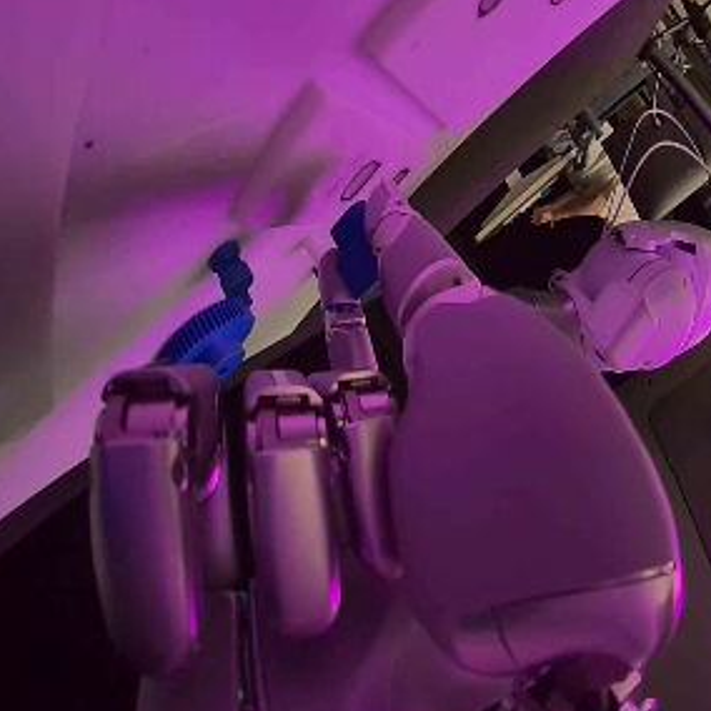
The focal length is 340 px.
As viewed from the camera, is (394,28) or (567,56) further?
(567,56)

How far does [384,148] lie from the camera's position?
5.41 inches

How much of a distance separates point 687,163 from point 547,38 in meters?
1.340

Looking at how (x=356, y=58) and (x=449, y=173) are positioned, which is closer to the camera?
(x=356, y=58)

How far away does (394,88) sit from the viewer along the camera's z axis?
114mm

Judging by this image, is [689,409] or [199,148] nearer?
[199,148]

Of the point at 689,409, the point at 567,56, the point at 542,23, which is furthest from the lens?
the point at 689,409

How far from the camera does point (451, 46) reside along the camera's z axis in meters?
0.096

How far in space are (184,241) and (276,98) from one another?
5.2 cm

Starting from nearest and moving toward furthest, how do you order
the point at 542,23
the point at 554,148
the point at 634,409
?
1. the point at 542,23
2. the point at 554,148
3. the point at 634,409

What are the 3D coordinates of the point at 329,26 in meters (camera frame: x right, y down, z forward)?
(-0.010, -0.069, 0.073)

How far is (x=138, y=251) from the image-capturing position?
9.6cm

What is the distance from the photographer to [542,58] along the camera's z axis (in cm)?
15.1

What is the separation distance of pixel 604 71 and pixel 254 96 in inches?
17.94

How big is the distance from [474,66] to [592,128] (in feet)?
3.906

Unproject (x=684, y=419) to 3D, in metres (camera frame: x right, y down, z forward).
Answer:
(2.213, 0.389, 1.556)

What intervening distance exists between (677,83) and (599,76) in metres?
0.226

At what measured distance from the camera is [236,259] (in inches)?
5.29

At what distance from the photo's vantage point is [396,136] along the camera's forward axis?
13.7cm

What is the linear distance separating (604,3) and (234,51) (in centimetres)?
21.5

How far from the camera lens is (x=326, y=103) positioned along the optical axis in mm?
91

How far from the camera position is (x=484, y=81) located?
13.6cm

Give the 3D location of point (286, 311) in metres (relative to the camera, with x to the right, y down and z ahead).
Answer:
(-0.058, -0.029, 0.282)
